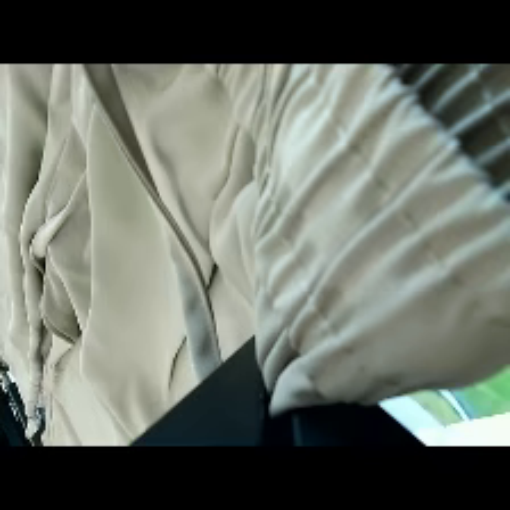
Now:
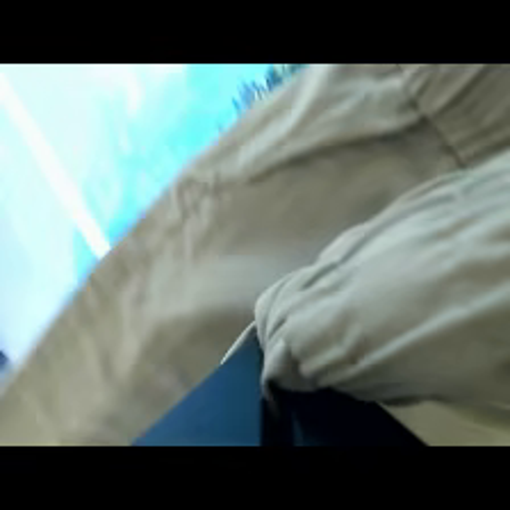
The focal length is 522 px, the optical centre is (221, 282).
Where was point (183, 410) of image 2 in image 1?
on the gripper
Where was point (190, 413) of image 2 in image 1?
on the gripper
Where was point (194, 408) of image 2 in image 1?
on the gripper
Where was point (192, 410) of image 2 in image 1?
on the gripper
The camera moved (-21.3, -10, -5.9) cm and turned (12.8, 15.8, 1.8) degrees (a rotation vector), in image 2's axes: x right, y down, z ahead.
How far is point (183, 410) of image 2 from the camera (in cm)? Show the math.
Match in image 1: it moves with the camera, so can't triangulate
Depth ≈ 11.1 cm
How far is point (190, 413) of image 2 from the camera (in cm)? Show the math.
Match in image 1: it moves with the camera, so can't triangulate
Depth ≈ 11.4 cm
